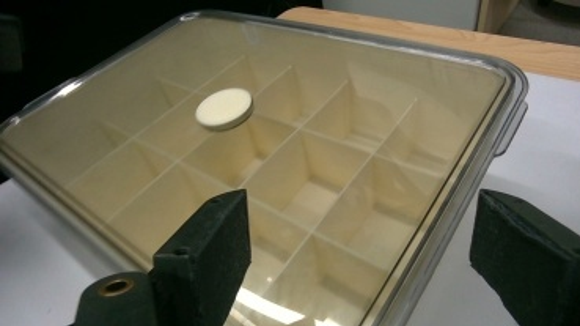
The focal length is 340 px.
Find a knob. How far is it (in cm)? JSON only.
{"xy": [223, 109], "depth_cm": 20.3}
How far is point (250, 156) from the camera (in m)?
0.285
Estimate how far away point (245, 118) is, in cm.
20.2
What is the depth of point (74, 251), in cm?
25.5
